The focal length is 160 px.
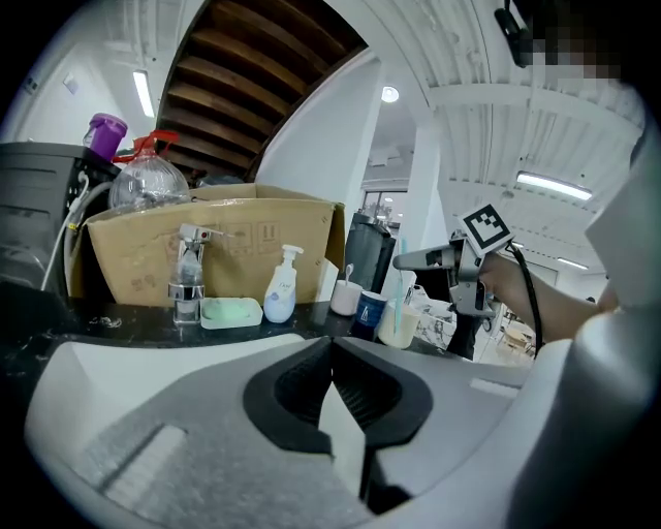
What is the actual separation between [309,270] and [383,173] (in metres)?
4.64

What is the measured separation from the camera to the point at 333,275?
2.821 ft

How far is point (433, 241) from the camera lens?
3.63 m

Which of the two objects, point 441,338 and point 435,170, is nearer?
point 441,338

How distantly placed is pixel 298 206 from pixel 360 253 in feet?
2.66

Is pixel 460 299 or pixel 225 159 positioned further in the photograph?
pixel 225 159

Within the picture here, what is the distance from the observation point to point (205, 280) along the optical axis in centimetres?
26.5

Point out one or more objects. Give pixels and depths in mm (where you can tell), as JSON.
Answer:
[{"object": "dark blue cup", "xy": [370, 309], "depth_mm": 381}, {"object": "white cup", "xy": [346, 297], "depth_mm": 447}, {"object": "toothbrush", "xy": [400, 301]}, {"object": "cream cup", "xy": [398, 327]}]

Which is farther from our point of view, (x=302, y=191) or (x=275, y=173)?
(x=275, y=173)

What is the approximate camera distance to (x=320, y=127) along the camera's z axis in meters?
1.04

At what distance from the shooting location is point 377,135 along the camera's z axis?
276.4 cm

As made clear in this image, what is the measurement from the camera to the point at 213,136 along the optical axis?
1.09 m

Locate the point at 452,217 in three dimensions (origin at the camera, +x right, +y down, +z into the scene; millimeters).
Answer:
(3290, -1226, 3465)

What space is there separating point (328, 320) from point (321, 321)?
25 mm

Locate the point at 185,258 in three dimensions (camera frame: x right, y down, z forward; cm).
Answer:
(-22.1, -0.7, 18.8)

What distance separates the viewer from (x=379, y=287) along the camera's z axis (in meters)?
1.52

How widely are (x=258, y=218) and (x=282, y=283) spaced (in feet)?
0.46

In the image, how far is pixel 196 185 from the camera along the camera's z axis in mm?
927
